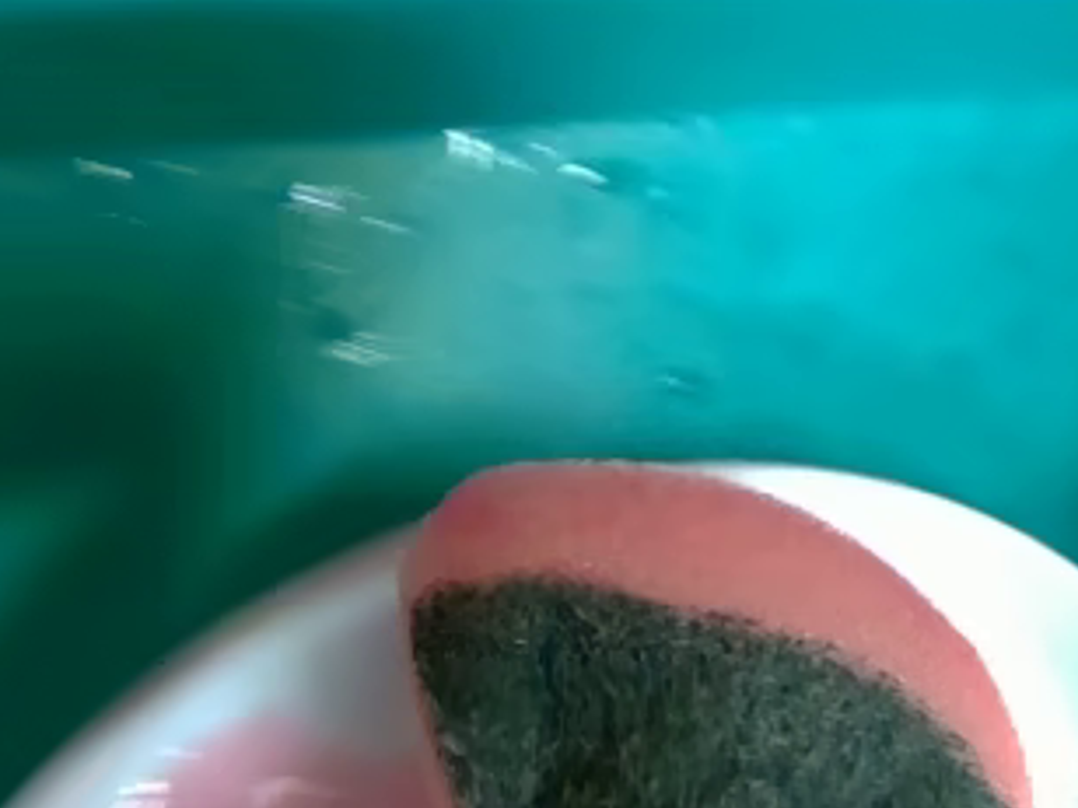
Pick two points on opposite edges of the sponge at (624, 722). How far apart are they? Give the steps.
True size ~ 4.1 cm
Endpoints: (454, 804), (909, 587)
Size in pixels = sqrt((909 - 454)**2 + (804 - 587)**2) = 504 px
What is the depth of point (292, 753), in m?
0.129
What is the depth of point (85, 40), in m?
0.108
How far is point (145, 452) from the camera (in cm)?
12.2
